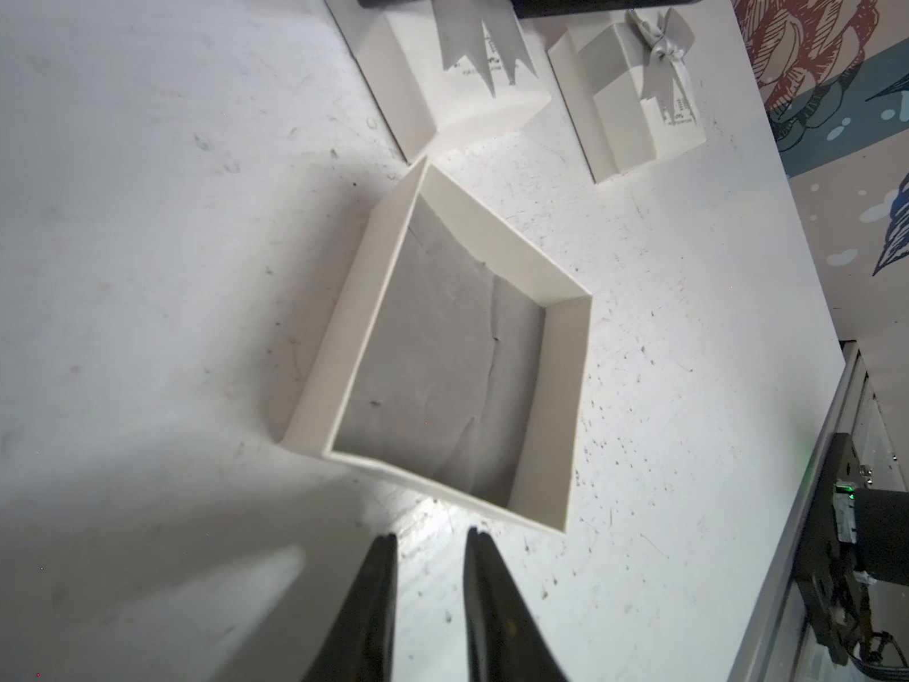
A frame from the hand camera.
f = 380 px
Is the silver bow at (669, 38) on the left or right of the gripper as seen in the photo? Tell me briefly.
With the gripper as reference, the silver bow at (669, 38) sits to the right.
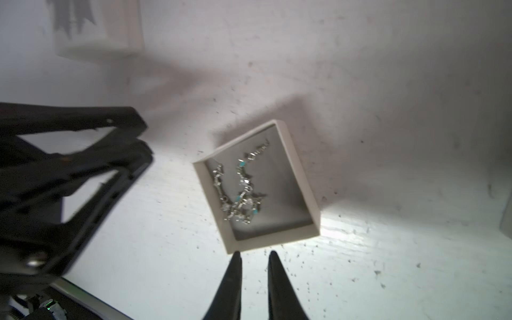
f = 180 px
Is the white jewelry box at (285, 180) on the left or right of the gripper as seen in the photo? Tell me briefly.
With the gripper as reference, the white jewelry box at (285, 180) sits to the right.
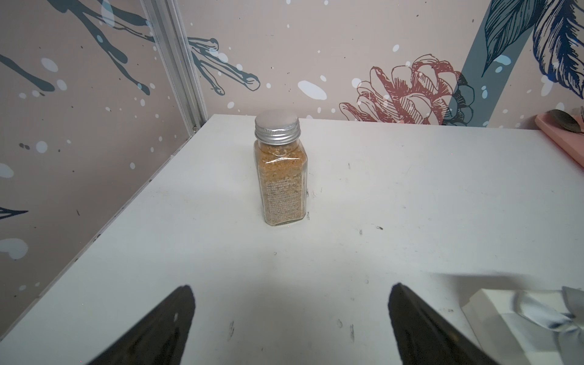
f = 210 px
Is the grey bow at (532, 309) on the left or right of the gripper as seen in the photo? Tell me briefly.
With the gripper as reference, the grey bow at (532, 309) sits to the right.
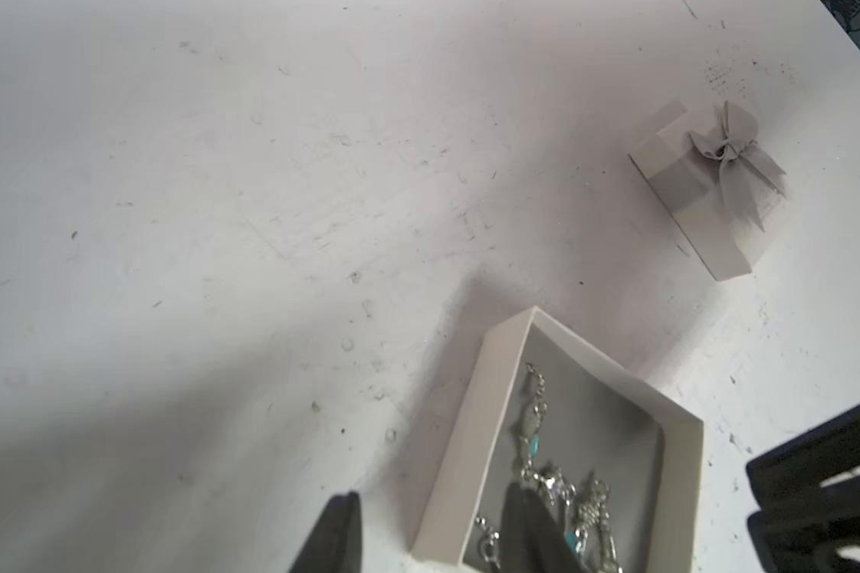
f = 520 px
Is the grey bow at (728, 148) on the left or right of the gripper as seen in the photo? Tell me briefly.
With the gripper as reference, the grey bow at (728, 148) sits to the right.
